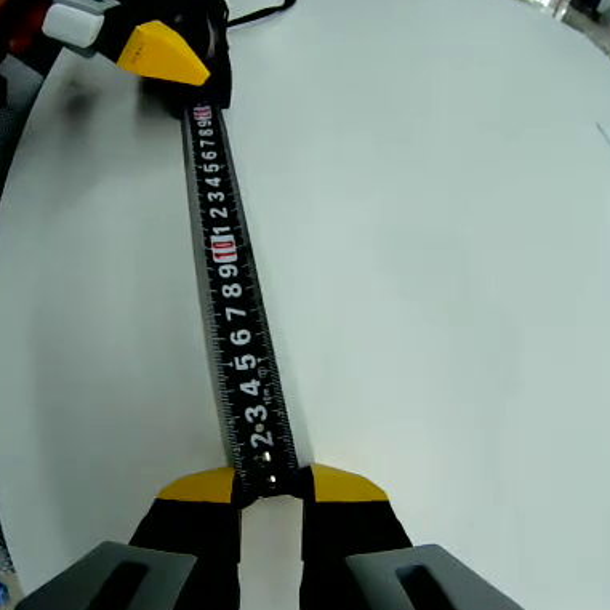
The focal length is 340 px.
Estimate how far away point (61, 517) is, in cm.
11.7
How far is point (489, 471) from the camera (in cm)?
12.1
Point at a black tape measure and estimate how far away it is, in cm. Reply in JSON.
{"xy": [245, 375], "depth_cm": 11.8}
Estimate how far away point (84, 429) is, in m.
0.13
